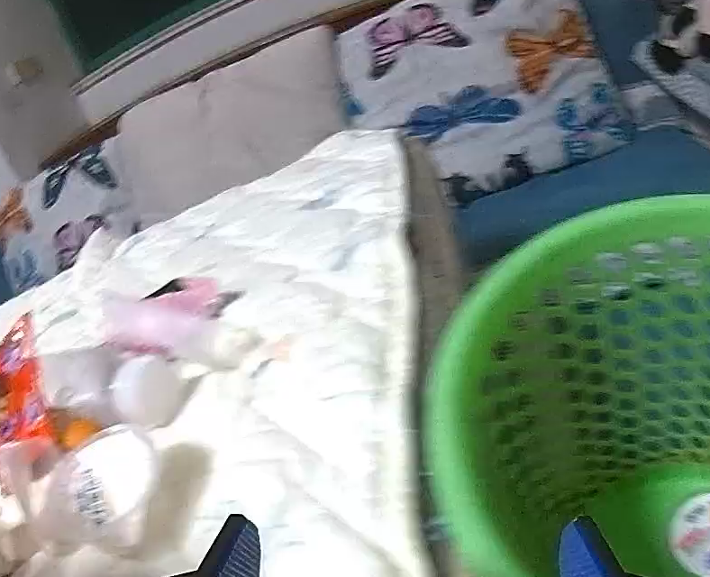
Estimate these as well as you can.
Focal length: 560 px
Give an estimate of the distance between the green basket at (458,377) and the spot at pixel (435,173). (Unit: centimetres) Return JSON.
=> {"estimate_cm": 30.3}
Distance of the green basket at (458,377) from the lens? (Unit: centimetres) Return JSON.
=> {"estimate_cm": 23.2}
How far is the spot at pixel (341,369) from me, looking through this camera? (Unit: centimetres) Return JSON.
=> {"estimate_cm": 27.8}
the camera and the spot at pixel (190,302) more than 80 cm apart? Return JSON.
=> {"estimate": false}
I need to know if the spot at pixel (79,182) is closer than 300 cm to the camera. Return JSON.
=> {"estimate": true}
closer one? the spot at pixel (391,141) / the spot at pixel (228,194)
Return JSON.
=> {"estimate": "spot at pixel (391,141)"}
Nearer to camera: the spot at pixel (313,506), or the spot at pixel (435,173)? Return JSON.
=> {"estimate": "spot at pixel (313,506)"}
